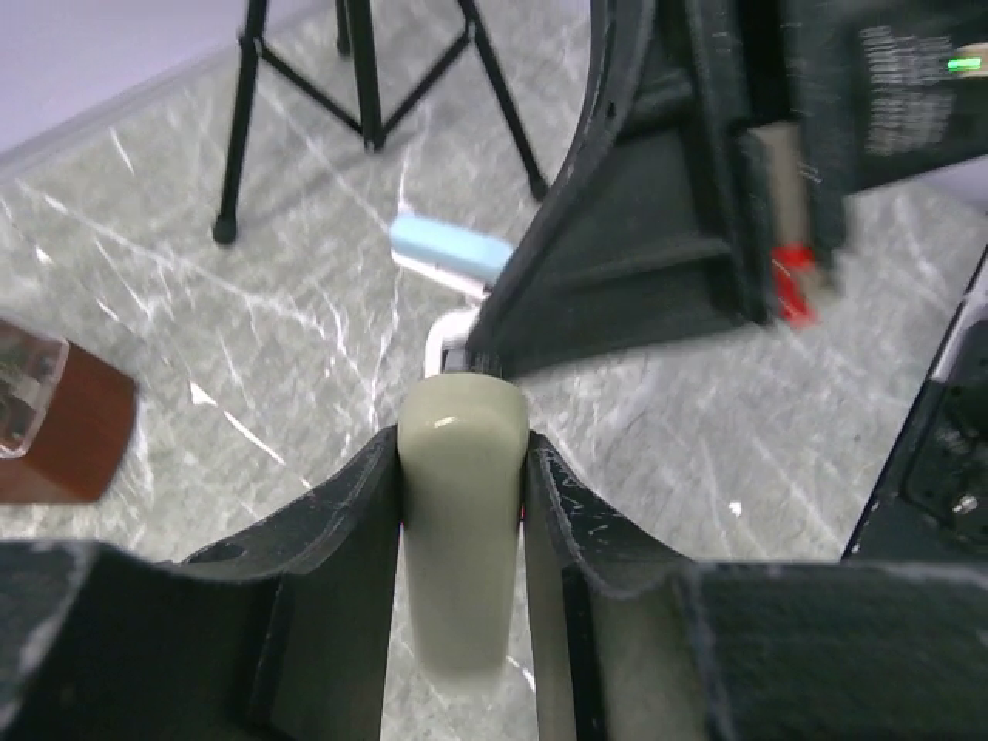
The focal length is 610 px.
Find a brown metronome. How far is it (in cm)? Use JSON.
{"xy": [67, 405], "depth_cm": 35.9}
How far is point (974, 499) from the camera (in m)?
0.42
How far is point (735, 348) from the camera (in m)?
0.48
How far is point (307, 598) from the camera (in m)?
0.07
